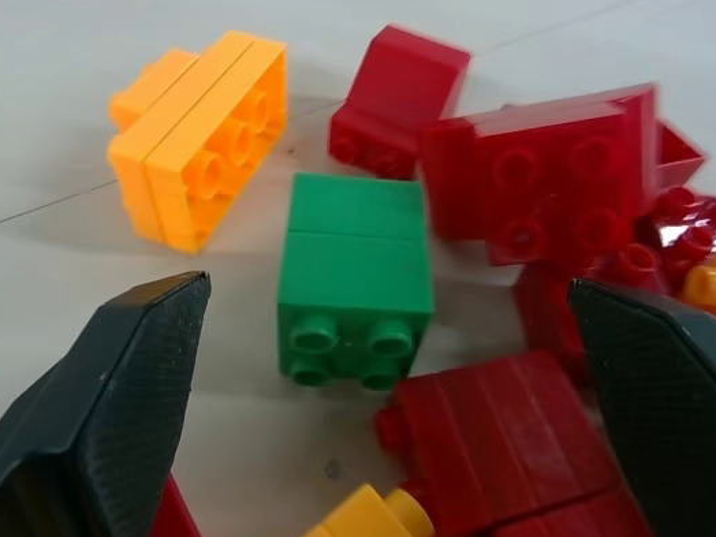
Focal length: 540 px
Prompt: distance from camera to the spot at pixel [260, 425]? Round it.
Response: 12 cm

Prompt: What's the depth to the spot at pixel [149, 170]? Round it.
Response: 13 cm

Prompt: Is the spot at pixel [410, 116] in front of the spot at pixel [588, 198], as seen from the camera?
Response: no

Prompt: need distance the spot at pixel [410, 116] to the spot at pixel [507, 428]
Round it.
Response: 10 cm

